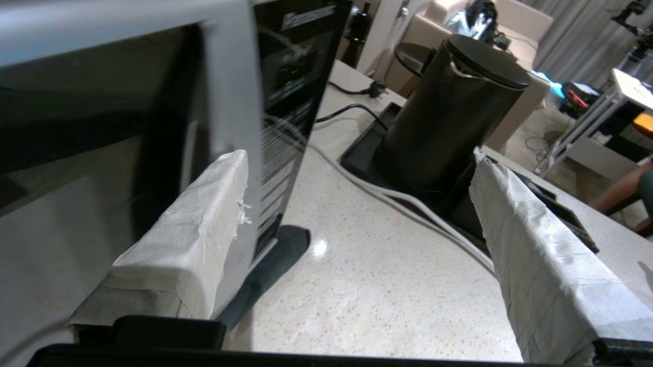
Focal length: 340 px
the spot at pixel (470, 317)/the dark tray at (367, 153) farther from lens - the dark tray at (367, 153)
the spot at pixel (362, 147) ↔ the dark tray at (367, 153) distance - 13 millimeters
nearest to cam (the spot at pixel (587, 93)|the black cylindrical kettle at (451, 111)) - the black cylindrical kettle at (451, 111)
